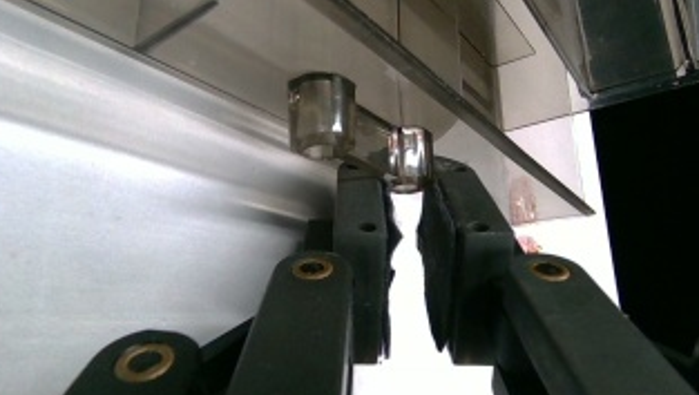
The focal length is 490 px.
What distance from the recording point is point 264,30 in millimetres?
68

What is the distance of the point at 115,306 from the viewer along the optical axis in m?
0.066

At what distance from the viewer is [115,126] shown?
0.229 ft

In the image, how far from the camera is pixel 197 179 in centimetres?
7.9

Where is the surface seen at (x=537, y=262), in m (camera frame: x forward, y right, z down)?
(0.073, 0.029, 0.010)

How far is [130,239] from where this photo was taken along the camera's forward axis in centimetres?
6.9

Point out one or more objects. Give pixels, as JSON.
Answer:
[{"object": "small clear knob", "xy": [409, 155]}]

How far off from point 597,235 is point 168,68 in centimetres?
33.7

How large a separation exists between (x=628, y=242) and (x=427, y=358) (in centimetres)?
35.8

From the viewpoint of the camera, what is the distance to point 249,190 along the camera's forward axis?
88mm

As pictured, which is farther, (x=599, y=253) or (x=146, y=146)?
(x=599, y=253)

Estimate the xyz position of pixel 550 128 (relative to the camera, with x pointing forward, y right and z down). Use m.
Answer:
(0.182, 0.077, -0.026)

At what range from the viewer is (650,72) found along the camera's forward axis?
15.1 centimetres

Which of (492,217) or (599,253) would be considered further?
(599,253)

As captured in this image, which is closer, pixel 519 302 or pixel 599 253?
pixel 519 302

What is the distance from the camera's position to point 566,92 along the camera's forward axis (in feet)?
0.565

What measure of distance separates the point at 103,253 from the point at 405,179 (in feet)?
0.175
